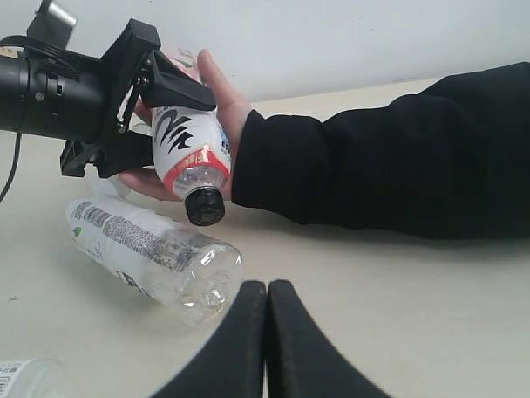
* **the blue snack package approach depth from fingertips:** blue snack package not visible
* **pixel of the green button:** not in this picture
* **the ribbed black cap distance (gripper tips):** 0.165 meters
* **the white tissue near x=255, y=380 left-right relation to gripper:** white tissue not visible
